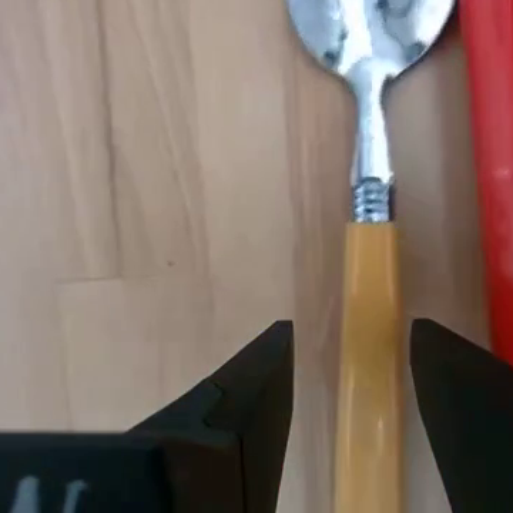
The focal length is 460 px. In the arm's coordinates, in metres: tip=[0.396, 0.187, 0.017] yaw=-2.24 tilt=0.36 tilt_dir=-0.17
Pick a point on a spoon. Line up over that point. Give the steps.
Spoon: at (368, 37)
Going straight down, the gripper lands at: (350, 336)
Gap right in the image ≈ 0.004 m
Gap up in the image ≈ 0.071 m
Image right, in the arm's axes = (cos(yaw), sin(yaw)) = (cos(-2.24), sin(-2.24)) = (-0.620, -0.784)
Image up, in the arm's axes = (-sin(yaw), cos(yaw)) = (0.784, -0.620)
Move = gap right × image right + gap up × image up = 0.004 × (-0.620, -0.784) + 0.071 × (0.784, -0.620) = (0.053, -0.047) m
Target = tip + move = (0.396, 0.187) + (0.053, -0.047) = (0.449, 0.140) m
Length of the move = √(0.053² + (-0.047)²) = 0.071 m
Lined up before moving (within 0.02 m)? 0.071 ≥ 0.02, so no
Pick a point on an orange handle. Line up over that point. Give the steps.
Orange handle: at (368, 436)
Going straight down, the gripper lands at: (350, 336)
Gap right in the image ≈ 0.004 m
Gap up in the image ≈ -0.023 m
Image right, in the arm's axes = (cos(yaw), sin(yaw)) = (cos(-2.24), sin(-2.24)) = (-0.620, -0.784)
Image up, in the arm's axes = (-sin(yaw), cos(yaw)) = (0.784, -0.620)
Move = gap right × image right + gap up × image up = 0.004 × (-0.620, -0.784) + (-0.023) × (0.784, -0.620) = (-0.021, 0.011) m
Target = tip + move = (0.396, 0.187) + (-0.021, 0.011) = (0.375, 0.198) m
Length of the move = √((-0.021)² + 0.011²) = 0.024 m
Lined up before moving (within 0.02 m)? 0.024 ≥ 0.02, so no
